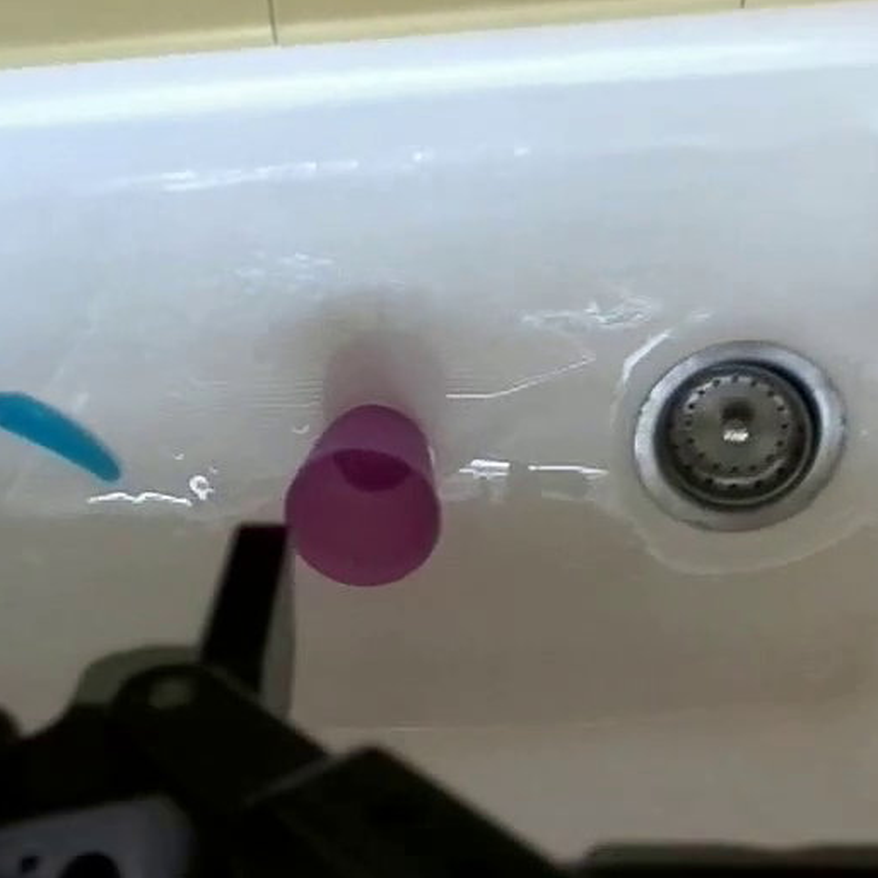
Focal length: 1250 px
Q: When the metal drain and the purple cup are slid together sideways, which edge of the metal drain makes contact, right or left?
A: left
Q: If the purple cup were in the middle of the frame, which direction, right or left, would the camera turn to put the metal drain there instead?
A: right
